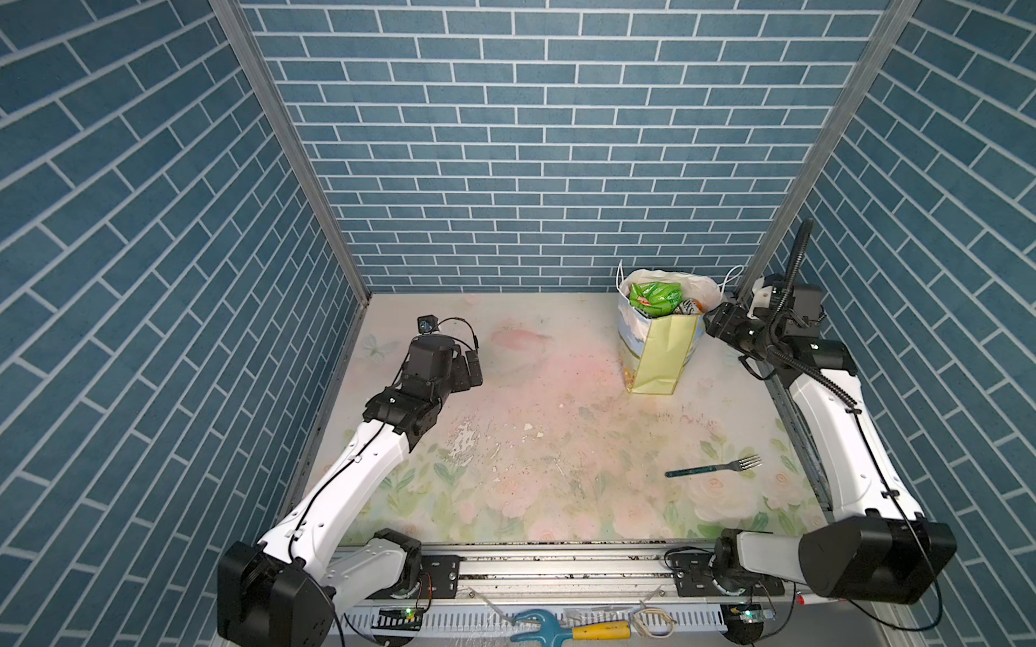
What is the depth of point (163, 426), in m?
0.60
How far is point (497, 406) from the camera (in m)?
1.00
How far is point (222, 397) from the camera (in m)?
0.71
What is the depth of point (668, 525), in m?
0.82
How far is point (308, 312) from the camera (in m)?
0.99
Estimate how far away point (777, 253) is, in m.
1.12
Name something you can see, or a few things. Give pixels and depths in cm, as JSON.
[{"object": "teal handled fork", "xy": [747, 462], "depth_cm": 89.0}]
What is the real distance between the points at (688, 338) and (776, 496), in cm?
38.4
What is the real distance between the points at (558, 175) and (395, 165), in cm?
39.7
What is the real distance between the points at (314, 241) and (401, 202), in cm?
24.5
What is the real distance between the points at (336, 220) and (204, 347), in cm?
52.2
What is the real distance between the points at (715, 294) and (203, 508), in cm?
107.9
